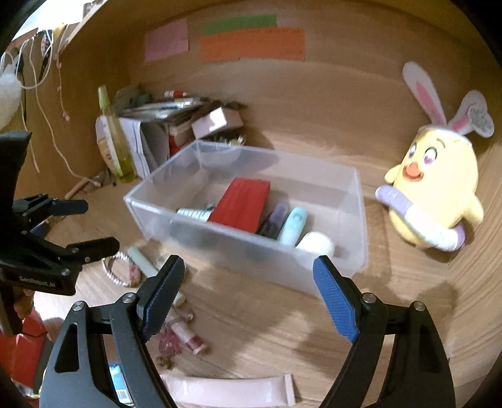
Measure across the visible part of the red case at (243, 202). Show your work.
Real span ≈ 6.0 cm
Opposite edges: (222, 195), (263, 209)
Span in the image = √((263 - 222)² + (209 - 195)²) = 43 px
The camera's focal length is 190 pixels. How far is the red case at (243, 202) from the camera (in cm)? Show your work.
Depth = focal length · real span / span in the image = 190 · 6.0 / 43 = 26.5 cm
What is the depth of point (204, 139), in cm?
34.9
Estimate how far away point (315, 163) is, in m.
0.25
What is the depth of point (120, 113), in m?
0.34
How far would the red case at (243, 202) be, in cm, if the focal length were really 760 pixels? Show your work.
Depth = focal length · real span / span in the image = 760 · 6.0 / 43 = 106.0 cm
